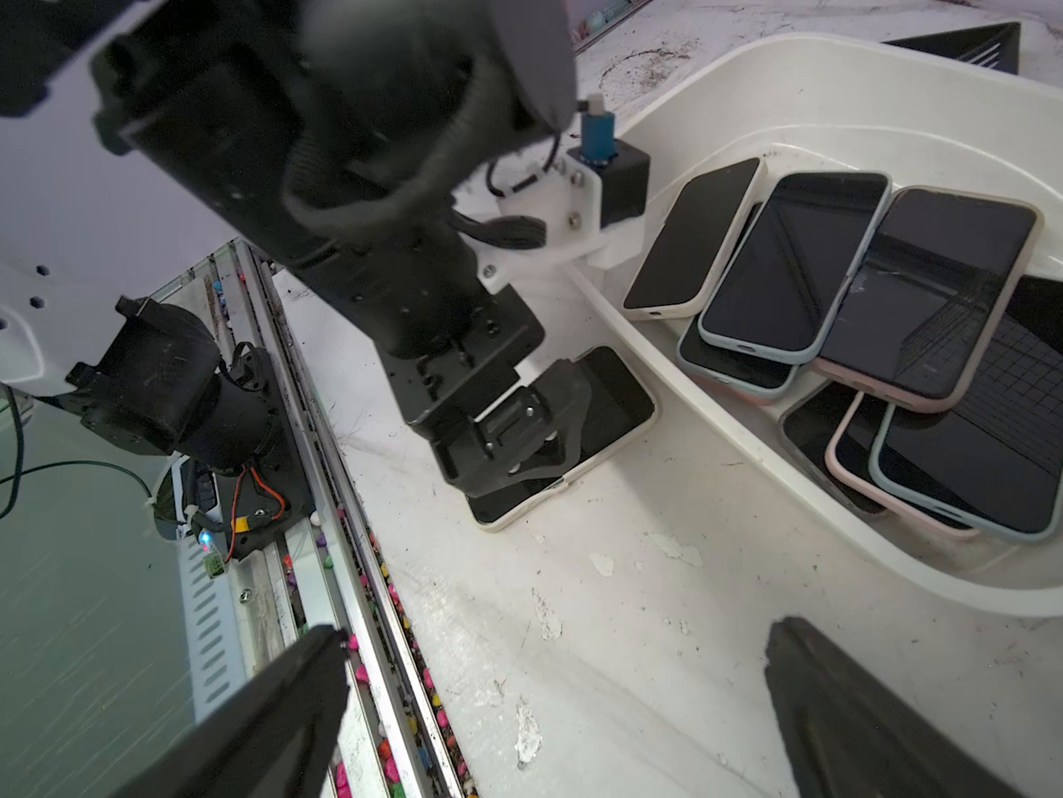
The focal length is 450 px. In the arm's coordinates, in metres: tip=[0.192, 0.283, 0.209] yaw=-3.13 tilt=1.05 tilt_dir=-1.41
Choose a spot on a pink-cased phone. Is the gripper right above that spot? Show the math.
Pink-cased phone: at (908, 513)
Going straight down, the gripper lands at: (641, 679)
Error right in the image ≈ 0.148 m
Error up in the image ≈ 0.067 m
Image right, in the arm's axes = (cos(yaw), sin(yaw)) = (cos(-3.13), sin(-3.13)) = (-1.000, -0.012)
Image up, in the arm's axes = (-sin(yaw), cos(yaw)) = (0.012, -1.000)
Move = error right · image right + error up · image up = 0.148 · (-1.000, -0.012) + 0.067 · (0.012, -1.000) = (-0.147, -0.069) m
Goal = tip + move = (0.192, 0.283) + (-0.147, -0.069) = (0.045, 0.214) m
Distance to move = √((-0.147)² + (-0.069)²) = 0.162 m
Lined up (within 0.02 m)? 0.162 ≥ 0.02, so no
